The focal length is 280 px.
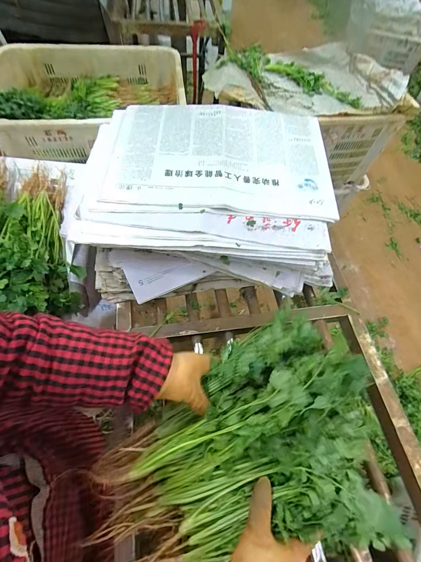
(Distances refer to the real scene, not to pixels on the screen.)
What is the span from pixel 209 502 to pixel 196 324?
0.251 meters

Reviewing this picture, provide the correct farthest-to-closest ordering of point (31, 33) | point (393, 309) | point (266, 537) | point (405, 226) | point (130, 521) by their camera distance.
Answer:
1. point (405, 226)
2. point (393, 309)
3. point (31, 33)
4. point (130, 521)
5. point (266, 537)

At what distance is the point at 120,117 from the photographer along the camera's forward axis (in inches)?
20.63

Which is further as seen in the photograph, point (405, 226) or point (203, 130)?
point (405, 226)

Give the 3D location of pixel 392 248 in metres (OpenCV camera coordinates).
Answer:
(1.110, -0.200, 1.717)

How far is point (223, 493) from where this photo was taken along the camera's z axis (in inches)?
13.85

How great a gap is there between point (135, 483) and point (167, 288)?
0.282 meters

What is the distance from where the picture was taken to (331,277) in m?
0.548

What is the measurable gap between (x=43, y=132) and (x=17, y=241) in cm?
59.0

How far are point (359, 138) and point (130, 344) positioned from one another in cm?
124.8

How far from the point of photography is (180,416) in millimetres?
396

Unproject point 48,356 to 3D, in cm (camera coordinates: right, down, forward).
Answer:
(-17.4, 8.1, 30.1)

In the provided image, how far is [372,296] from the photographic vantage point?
1.546 m

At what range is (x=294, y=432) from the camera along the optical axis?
38.0cm

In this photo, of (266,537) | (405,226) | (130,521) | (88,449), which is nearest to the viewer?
(266,537)

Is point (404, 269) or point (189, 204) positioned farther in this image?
point (404, 269)

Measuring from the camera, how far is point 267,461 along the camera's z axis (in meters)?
0.360

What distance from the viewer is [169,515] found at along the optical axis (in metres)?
0.370

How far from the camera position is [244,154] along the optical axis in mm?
512

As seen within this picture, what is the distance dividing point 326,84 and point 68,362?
140.4 cm

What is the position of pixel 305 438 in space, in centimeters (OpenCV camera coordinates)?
(12.4, 20.6, 36.7)

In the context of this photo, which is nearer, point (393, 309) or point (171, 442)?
point (171, 442)

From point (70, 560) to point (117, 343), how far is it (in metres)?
0.308
